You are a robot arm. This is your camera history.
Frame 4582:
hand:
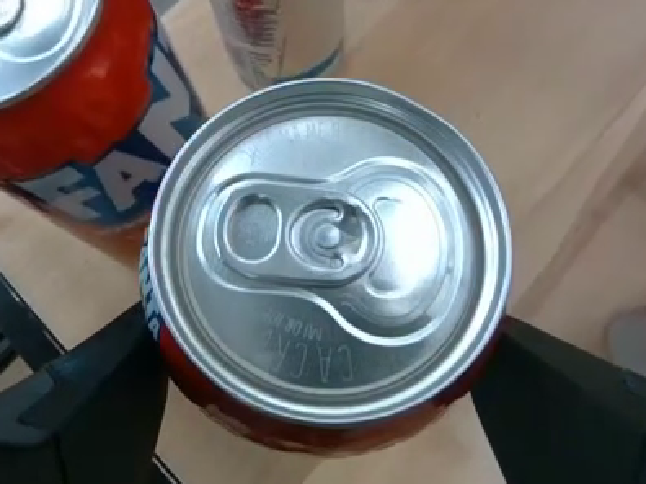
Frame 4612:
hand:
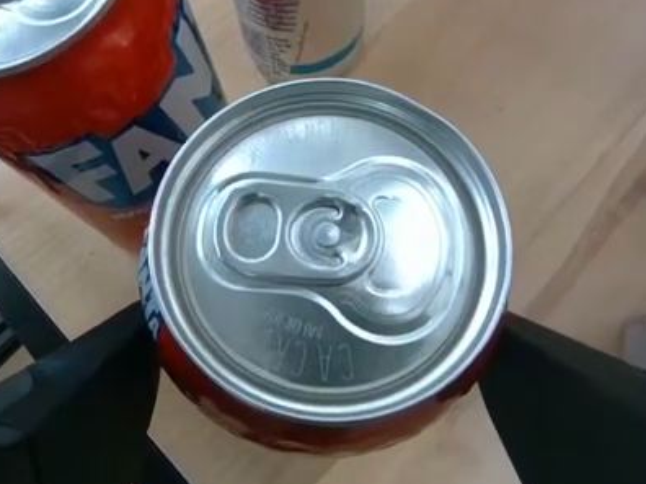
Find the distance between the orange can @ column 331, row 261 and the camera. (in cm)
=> 8.5 cm.
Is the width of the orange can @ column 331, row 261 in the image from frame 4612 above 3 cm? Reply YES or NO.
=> YES.
